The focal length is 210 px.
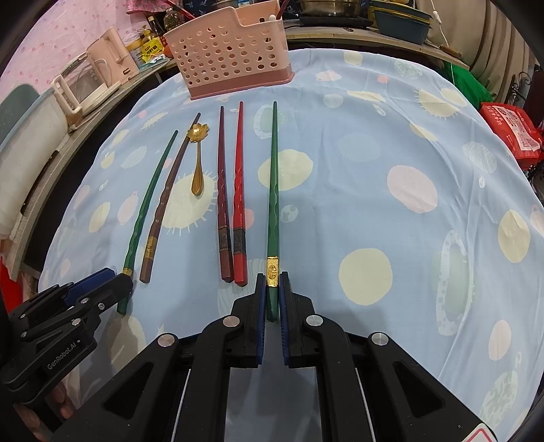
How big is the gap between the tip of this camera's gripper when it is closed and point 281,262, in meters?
0.016

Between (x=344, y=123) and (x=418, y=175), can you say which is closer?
(x=418, y=175)

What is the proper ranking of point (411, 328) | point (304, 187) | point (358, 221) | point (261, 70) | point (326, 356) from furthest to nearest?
1. point (261, 70)
2. point (304, 187)
3. point (358, 221)
4. point (411, 328)
5. point (326, 356)

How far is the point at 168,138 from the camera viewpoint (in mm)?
248

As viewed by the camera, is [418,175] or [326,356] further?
[418,175]

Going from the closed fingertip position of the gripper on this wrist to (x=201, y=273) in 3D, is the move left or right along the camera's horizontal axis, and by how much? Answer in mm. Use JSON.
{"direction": "left", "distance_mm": 52}

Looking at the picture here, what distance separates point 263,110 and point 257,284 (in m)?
0.210

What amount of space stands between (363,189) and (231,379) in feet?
0.524

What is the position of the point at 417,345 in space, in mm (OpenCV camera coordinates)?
(85, 69, 89)

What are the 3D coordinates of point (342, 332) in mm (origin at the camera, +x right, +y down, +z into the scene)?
(25, 38, 67)

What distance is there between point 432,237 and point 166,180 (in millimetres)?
249

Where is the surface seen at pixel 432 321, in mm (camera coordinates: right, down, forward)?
(98, 57, 92)

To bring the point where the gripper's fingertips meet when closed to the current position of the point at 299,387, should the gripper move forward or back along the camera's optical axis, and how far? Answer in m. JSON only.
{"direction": "back", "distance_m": 0.036}

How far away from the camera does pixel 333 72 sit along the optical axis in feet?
0.869

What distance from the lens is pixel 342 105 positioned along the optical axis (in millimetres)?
201

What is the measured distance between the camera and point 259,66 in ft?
0.809

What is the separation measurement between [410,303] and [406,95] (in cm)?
26.3

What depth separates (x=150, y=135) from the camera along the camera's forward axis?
268 mm

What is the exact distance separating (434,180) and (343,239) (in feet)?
0.333

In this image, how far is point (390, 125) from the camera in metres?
0.172

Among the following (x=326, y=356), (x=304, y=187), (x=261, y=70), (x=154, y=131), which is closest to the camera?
(x=326, y=356)

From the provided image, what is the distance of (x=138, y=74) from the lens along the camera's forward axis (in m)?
0.462

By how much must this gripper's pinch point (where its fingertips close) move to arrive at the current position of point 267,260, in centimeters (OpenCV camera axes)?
(-0.5, -1.6, 0.8)

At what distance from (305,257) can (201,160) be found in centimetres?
15.0

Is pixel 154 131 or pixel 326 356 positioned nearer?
pixel 326 356

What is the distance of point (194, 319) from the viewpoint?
0.125 meters

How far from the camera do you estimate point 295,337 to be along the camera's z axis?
2.77 inches
